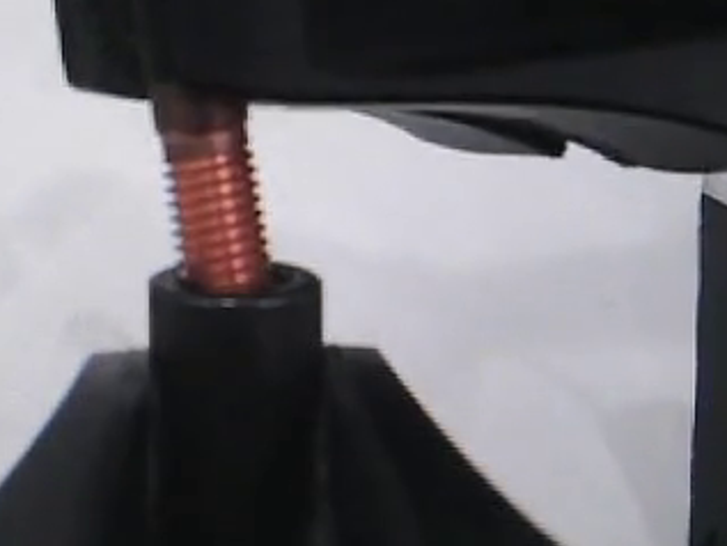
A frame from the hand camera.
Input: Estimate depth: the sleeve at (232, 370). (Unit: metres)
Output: 0.105 meters.
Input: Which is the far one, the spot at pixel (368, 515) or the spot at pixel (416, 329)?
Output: The spot at pixel (416, 329).
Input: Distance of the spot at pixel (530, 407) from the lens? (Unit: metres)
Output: 0.519 meters.
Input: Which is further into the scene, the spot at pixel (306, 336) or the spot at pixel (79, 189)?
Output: The spot at pixel (79, 189).
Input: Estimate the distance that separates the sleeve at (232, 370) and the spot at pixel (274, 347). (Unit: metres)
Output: 0.004 meters.
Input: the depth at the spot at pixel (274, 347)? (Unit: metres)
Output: 0.106 meters.
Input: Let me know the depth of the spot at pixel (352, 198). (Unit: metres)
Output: 0.579 meters.
